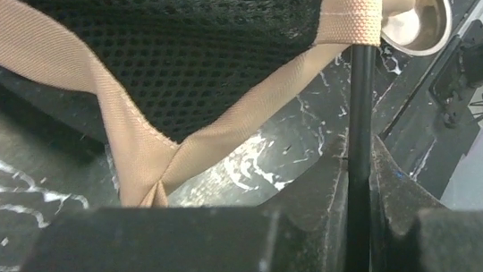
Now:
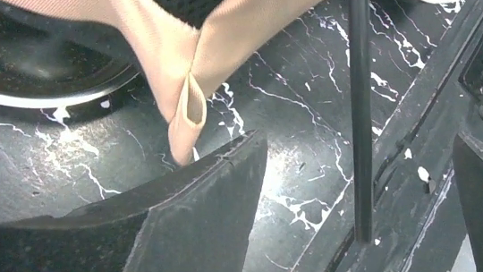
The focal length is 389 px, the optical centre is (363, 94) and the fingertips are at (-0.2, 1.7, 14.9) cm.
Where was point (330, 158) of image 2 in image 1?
[314, 144]
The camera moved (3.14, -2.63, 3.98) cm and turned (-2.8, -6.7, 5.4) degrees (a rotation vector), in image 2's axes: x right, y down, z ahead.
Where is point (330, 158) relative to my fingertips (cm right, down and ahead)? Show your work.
Same point in image 1: (314, 144)
Lens distortion: small
With the camera's turn undone = (314, 144) rotated by (2.8, 6.7, -5.4) degrees = (364, 127)
Parallax in x = 364 - 330 = 34 px
Pixels from centre = 364 - 363 = 1 px
Depth = (focal length * move right - pixels from centre * move ahead) / parallax = (389 * 3.14 - 1 * 3.98) / 34 = (1221.46 - 3.98) / 34 = 1217.48 / 34 = 35.8 cm
Right of the camera = (x - centre x) * depth / focal length = (330 - 363) * 35.8 / 389 = -3.0 cm
Down from the camera = (y - centre y) * depth / focal length = (158 - 94) * 35.8 / 389 = 5.9 cm
Offset = (right, down, depth) - fingertips = (-3.0, 5.9, 35.8) - (-0.2, 1.7, 14.9) = (-2.8, 4.2, 20.9) cm
Between the fingers? no
